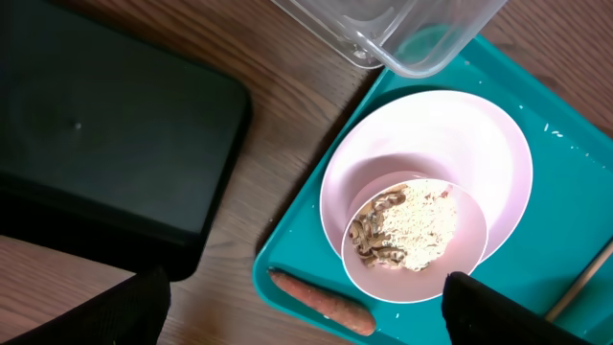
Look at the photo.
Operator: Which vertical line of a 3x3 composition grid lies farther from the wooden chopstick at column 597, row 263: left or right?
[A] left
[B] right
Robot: A
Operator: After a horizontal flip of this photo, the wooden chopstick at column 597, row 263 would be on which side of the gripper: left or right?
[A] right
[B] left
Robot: B
